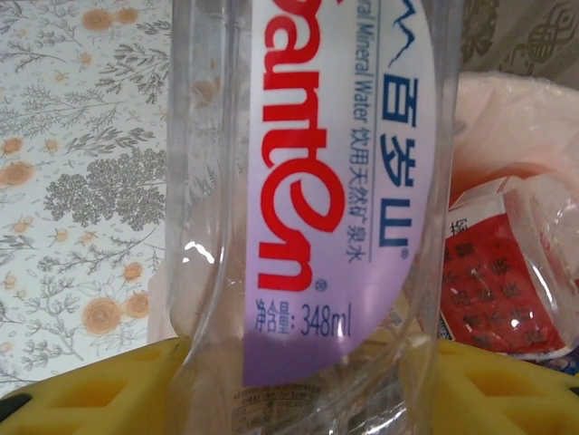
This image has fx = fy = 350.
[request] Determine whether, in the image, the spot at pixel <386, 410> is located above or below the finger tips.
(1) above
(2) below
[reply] 2
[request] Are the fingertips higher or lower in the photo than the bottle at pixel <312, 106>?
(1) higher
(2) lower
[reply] 2
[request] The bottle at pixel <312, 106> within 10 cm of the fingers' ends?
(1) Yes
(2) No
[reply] 1
